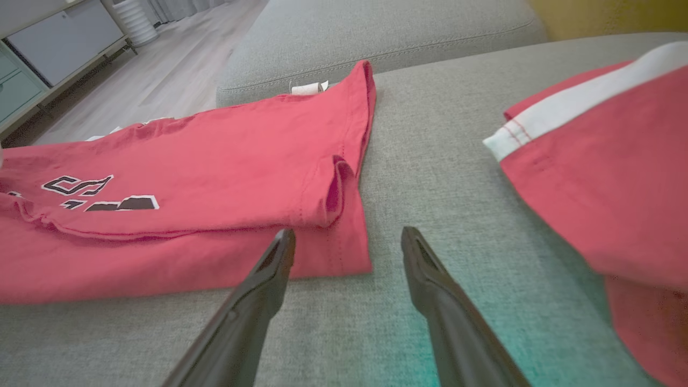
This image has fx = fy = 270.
Is the garment at pixel (215, 177) further away from the camera than the point at (309, 206)? Yes or no?
=> yes
How far is the point at (250, 124) from me, looking through this camera in centimeters? No need to be exact.
=> 23 centimetres
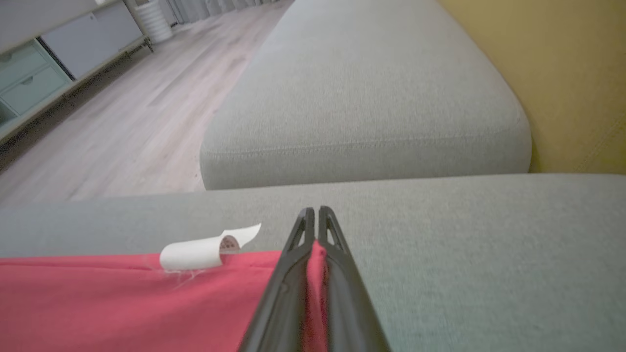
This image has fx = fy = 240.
Is the point at (106, 61) further away from the camera than the point at (473, 260)? Yes or no?
=> yes
How far is the point at (497, 218) from me, looking through this camera in centimeters? No need to be exact.
=> 20 centimetres
